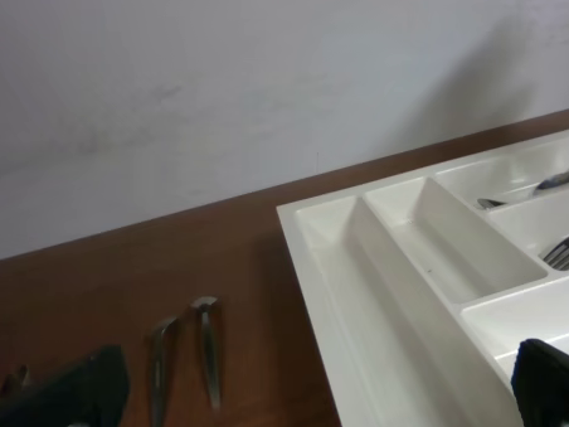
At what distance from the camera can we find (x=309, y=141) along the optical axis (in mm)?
619

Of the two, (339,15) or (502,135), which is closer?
(339,15)

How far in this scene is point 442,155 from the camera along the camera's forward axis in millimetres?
604

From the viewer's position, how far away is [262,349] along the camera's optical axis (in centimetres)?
34.4

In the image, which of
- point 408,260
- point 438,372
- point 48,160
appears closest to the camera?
point 438,372

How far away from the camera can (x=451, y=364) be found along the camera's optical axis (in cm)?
26.5

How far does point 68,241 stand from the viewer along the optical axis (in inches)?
24.62

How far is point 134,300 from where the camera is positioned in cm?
45.3

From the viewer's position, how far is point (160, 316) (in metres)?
0.415

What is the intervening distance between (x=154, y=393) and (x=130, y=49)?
415 millimetres

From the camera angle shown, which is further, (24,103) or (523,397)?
(24,103)

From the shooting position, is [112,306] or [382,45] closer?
[112,306]

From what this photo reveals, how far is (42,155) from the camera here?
57.2cm

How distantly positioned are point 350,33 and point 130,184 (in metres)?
0.377

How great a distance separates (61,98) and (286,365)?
1.472ft

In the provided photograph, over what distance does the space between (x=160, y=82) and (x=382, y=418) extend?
1.578 feet

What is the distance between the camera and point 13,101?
541 millimetres

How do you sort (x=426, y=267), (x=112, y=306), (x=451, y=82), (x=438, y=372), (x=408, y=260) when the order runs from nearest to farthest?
(x=438, y=372) < (x=408, y=260) < (x=426, y=267) < (x=112, y=306) < (x=451, y=82)

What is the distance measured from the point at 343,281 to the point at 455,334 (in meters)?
0.153

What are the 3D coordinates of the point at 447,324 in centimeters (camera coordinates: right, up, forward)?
(11.1, -7.5, 26.7)

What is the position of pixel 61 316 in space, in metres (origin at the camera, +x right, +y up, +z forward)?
(-0.237, -0.110, 0.457)

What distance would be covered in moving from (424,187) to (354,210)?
0.276 feet

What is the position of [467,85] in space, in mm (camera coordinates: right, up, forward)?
(289, 202, 619)
